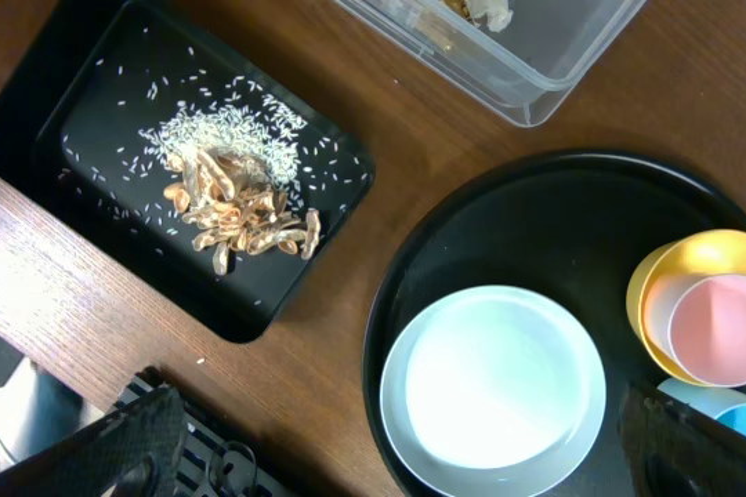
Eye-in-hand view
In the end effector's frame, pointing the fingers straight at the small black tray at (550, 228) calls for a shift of 122 millimeters to the right and 80 millimeters down.
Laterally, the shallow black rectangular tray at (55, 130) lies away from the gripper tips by 301 millimeters to the left.
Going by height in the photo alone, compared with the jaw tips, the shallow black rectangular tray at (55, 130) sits higher.
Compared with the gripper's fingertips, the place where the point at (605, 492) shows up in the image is lower.
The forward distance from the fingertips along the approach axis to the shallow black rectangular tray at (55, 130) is 315 millimeters.
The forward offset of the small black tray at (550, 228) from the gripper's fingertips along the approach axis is 281 millimeters.
